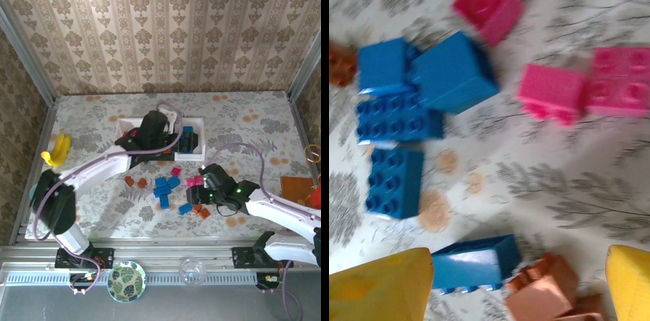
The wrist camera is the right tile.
1. How far is it, along the gripper's heading, from the fingertips to the loose bricks at x=397, y=123?
10.0 cm
2. Gripper-to-loose bricks at x=397, y=123 alignment offset, please.
left by 8.0 cm, then up by 2.0 cm
